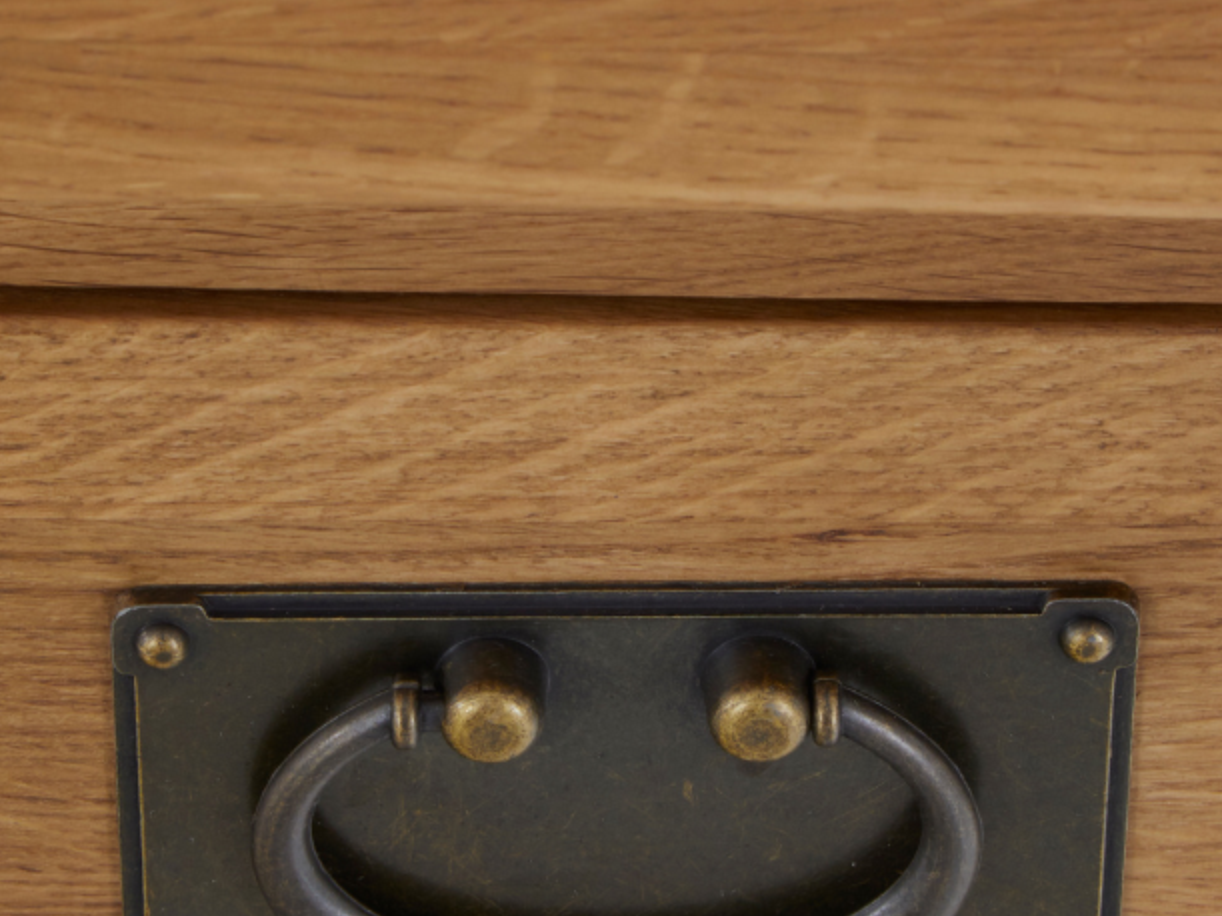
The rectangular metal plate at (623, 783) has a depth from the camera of 0.28 meters.
